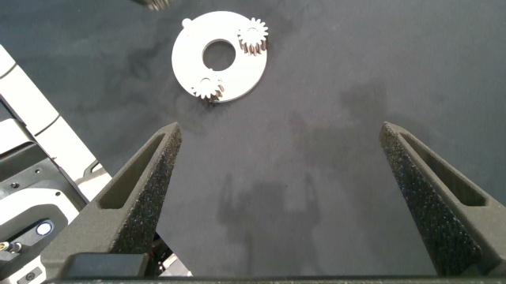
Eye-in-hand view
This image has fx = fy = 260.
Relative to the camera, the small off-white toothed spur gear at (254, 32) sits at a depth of 14 inches.
